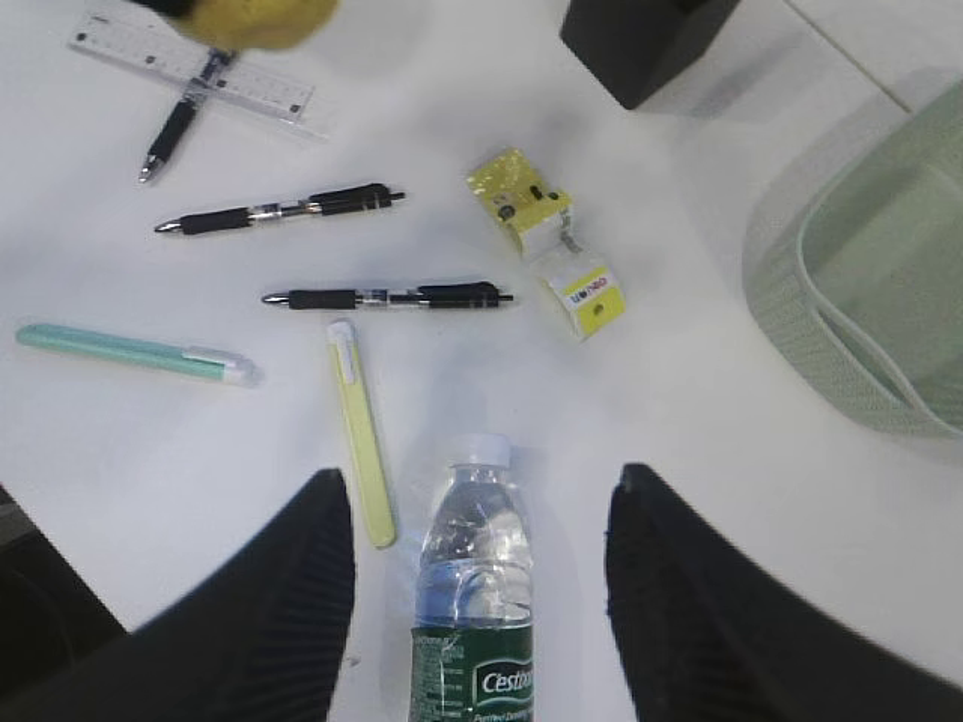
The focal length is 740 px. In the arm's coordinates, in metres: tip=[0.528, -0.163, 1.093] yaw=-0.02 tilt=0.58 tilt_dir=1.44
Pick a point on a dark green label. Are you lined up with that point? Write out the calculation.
Dark green label: pixel (470, 673)
Going straight down, the gripper lands at: (429, 455)
Offset right in the picture ≈ 0.017 m
Offset up in the picture ≈ -0.099 m
Picture right, in the arm's axes = (cos(yaw), sin(yaw)) = (cos(-0.02), sin(-0.02)) = (1.000, -0.020)
Picture up, in the arm's axes = (-sin(yaw), cos(yaw)) = (0.020, 1.000)
Move = offset right × picture right + offset up × picture up = 0.017 × (1.000, -0.020) + (-0.099) × (0.020, 1.000) = (0.015, -0.099) m
New position = tip + move = (0.528, -0.163) + (0.015, -0.099) = (0.543, -0.262) m
Distance to move = √(0.015² + (-0.099)²) = 0.100 m
Lined up (within 0.02 m)? 0.100 ≥ 0.02, so no
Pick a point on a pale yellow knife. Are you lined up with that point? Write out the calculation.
Pale yellow knife: pixel (342, 342)
Going straight down, the gripper lands at: (429, 455)
Offset right in the picture ≈ -0.050 m
Offset up in the picture ≈ 0.065 m
Picture right, in the arm's axes = (cos(yaw), sin(yaw)) = (cos(-0.02), sin(-0.02)) = (1.000, -0.020)
Picture up, in the arm's axes = (-sin(yaw), cos(yaw)) = (0.020, 1.000)
Move = offset right × picture right + offset up × picture up = -0.050 × (1.000, -0.020) + 0.065 × (0.020, 1.000) = (-0.049, 0.066) m
New position = tip + move = (0.528, -0.163) + (-0.049, 0.066) = (0.479, -0.097) m
Distance to move = √((-0.049)² + 0.066²) = 0.082 m
Lined up (within 0.02 m)? 0.082 ≥ 0.02, so no
